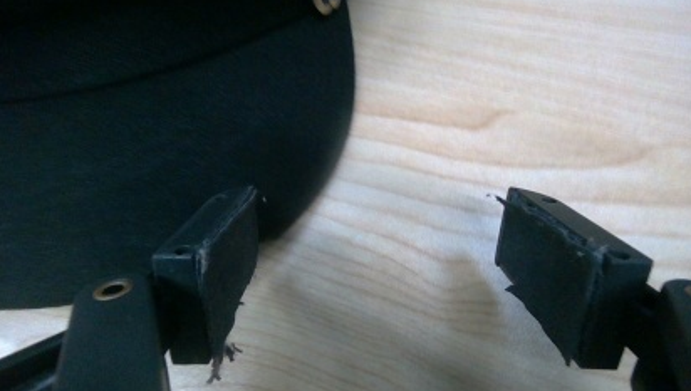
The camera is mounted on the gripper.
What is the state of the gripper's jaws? Open, with a gap between them
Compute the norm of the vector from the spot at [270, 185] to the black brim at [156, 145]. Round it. Approx. 5 cm
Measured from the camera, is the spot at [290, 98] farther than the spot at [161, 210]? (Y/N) Y
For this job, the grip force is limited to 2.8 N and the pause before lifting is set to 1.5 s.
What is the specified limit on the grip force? The grip force is limited to 2.8 N.
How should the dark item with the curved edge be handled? It should be grasped gently by its curved edge so that it is not creased or bent.
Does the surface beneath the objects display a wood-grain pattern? Yes, the surface displays a wood-grain pattern.
